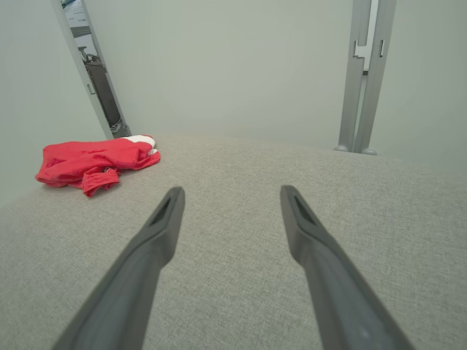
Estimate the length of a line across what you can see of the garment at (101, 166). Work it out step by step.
Actual size ~ 20.7 cm
Edge pixels: (38, 173), (158, 161)
Apparent size = sqrt((158 - 38)**2 + (173 - 161)**2) = 121 px
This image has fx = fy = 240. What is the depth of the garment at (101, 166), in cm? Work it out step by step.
Depth = focal length * actual size / apparent size = 240 * 20.7 / 121 = 41.1 cm
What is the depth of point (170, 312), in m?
0.197
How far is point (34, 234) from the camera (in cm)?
31.8
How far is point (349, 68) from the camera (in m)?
0.579
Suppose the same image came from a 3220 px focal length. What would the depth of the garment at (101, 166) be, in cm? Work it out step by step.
Depth = focal length * actual size / apparent size = 3220 * 20.7 / 121 = 550.9 cm
